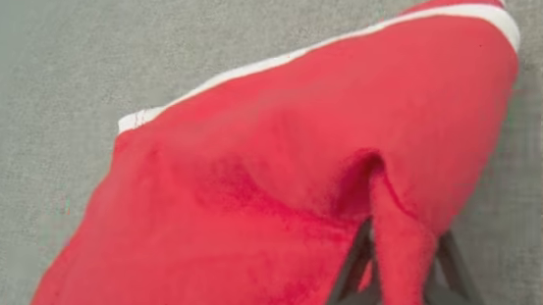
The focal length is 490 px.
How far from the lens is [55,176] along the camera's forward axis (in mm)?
288

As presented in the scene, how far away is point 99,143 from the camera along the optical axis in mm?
274

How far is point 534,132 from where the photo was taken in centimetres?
13.2

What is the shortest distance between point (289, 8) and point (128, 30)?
0.121m

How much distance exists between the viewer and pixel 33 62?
0.370 m

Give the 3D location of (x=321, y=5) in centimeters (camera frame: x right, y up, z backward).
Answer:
(2.2, 6.4, -21.4)

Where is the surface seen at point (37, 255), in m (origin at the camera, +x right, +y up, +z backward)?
(-0.115, -0.052, -0.266)

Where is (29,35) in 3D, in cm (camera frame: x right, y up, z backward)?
(-17.2, 8.4, -39.9)

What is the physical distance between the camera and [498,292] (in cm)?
12.1

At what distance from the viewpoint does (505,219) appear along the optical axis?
12.7 centimetres

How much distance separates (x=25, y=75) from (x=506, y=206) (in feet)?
1.114

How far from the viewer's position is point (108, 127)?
276mm

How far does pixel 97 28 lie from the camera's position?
335 mm

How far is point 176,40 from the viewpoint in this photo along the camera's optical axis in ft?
0.897

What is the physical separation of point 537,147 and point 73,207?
0.727 ft
